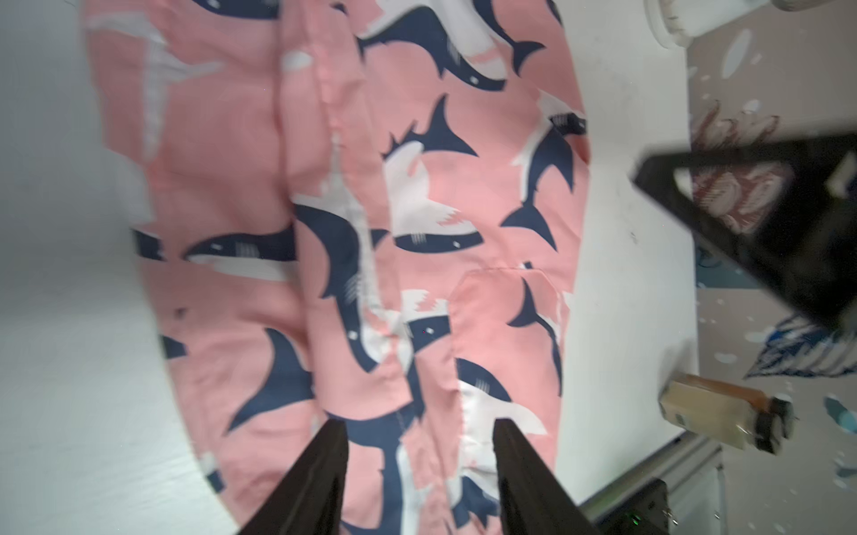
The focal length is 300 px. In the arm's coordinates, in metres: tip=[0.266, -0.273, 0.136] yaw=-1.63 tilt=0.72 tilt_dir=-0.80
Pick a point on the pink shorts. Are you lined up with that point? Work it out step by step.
Pink shorts: pixel (349, 149)
Where the gripper would land if lowered straight down: (343, 361)
Gap right in the image ≈ 0.004 m
Gap up in the image ≈ 0.119 m
Image right, in the arm's axes = (cos(yaw), sin(yaw)) = (cos(-1.63), sin(-1.63)) = (-0.059, -0.998)
Image up, in the arm's axes = (-sin(yaw), cos(yaw)) = (0.998, -0.059)
Move = gap right × image right + gap up × image up = 0.004 × (-0.059, -0.998) + 0.119 × (0.998, -0.059) = (0.119, -0.011) m
Target = tip + move = (0.266, -0.273) + (0.119, -0.011) = (0.385, -0.284) m
Distance to move = √(0.119² + (-0.011)²) = 0.120 m
Lined up (within 0.02 m)? 0.120 ≥ 0.02, so no
